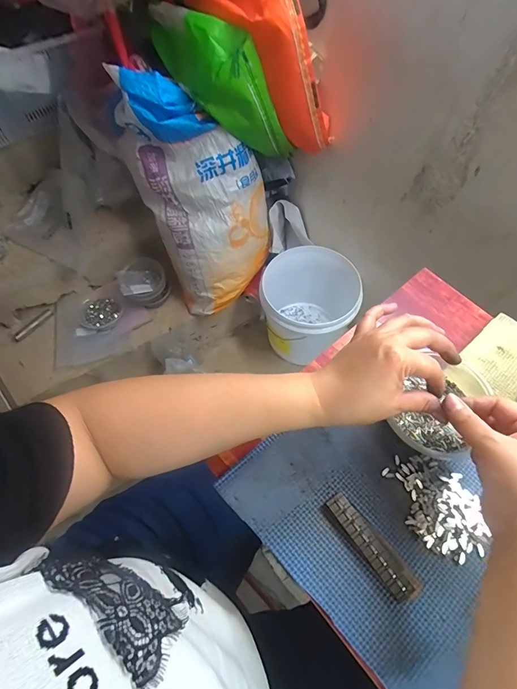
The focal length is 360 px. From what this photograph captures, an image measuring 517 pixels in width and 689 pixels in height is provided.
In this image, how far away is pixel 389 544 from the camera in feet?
1.134

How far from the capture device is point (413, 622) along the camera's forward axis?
1.037ft

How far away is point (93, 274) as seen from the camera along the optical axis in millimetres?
1165

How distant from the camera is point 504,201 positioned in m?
0.576

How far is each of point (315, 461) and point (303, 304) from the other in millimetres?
911

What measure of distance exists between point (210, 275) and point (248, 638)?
763mm

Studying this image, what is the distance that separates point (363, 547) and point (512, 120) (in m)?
0.595

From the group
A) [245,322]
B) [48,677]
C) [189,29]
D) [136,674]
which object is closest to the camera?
[48,677]

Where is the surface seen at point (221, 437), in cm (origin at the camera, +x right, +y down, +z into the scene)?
(-3.3, 8.2, 31.9)

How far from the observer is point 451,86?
1.854 feet

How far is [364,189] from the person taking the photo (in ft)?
2.747

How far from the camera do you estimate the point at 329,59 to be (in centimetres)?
78.4

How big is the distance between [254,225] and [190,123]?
0.276m

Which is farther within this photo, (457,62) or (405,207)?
(405,207)

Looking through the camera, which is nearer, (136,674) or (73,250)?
(136,674)

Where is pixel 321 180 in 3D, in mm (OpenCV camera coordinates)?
(169, -444, 983)

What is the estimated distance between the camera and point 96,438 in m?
0.294

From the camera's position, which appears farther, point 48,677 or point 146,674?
point 146,674

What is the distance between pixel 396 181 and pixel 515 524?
0.675 meters

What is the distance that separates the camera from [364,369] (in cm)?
30.1

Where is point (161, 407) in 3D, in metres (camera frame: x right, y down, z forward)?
(-0.081, 0.053, 0.304)

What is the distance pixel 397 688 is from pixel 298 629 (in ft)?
0.732

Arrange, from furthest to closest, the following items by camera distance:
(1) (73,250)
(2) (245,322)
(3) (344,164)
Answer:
(2) (245,322) > (1) (73,250) > (3) (344,164)
